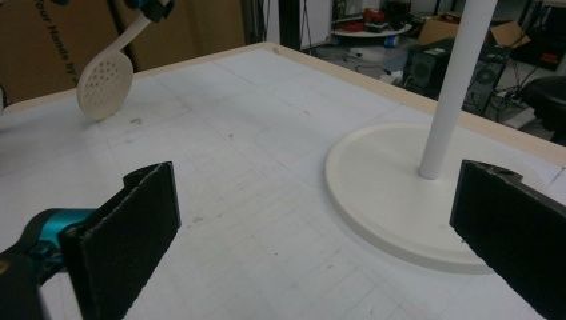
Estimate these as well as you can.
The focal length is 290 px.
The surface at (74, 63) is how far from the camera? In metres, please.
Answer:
Approximately 1.607 m
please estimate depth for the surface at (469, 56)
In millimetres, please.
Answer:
Approximately 216 mm
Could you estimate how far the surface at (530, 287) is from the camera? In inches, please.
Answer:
Approximately 2.6 in
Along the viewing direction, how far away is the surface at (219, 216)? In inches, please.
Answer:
Approximately 10.7 in
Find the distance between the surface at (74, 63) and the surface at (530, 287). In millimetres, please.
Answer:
Approximately 2049 mm
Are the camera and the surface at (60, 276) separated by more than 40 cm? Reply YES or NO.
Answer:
NO
